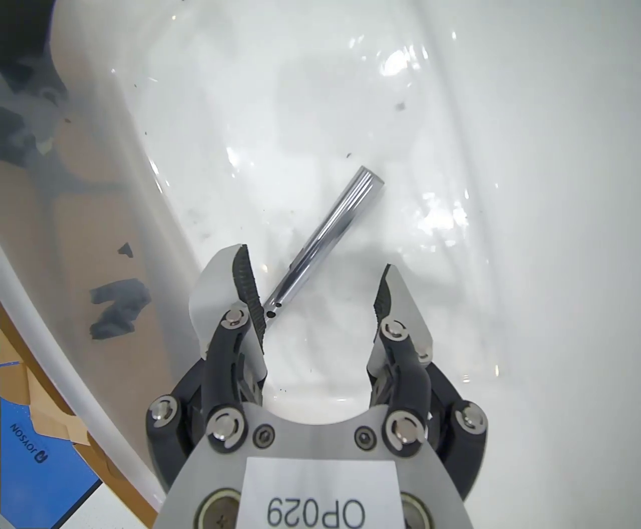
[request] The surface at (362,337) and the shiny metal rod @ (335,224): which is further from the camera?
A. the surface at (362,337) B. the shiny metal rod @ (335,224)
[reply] A. the surface at (362,337)
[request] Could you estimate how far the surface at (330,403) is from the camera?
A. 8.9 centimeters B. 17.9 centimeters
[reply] B. 17.9 centimeters
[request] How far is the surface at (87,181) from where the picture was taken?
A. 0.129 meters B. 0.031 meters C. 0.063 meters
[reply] A. 0.129 meters
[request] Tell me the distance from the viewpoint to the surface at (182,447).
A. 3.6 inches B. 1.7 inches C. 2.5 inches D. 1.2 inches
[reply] C. 2.5 inches
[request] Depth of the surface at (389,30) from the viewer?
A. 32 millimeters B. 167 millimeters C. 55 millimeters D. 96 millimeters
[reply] D. 96 millimeters
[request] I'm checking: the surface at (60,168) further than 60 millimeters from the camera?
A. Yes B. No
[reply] A. Yes
